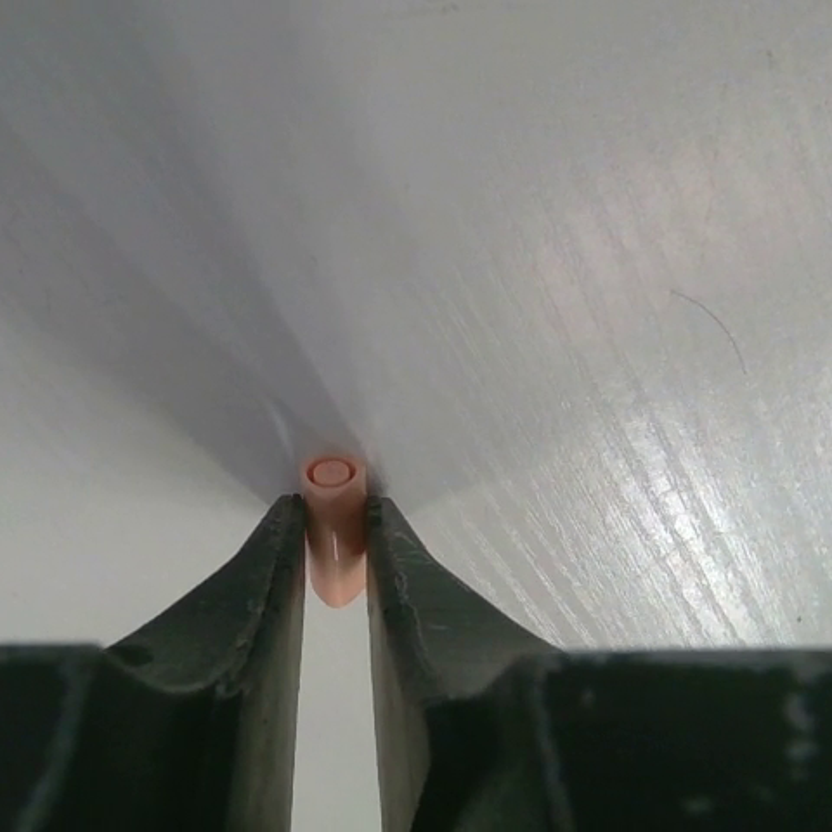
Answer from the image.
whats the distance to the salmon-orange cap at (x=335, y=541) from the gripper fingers 0.009 m
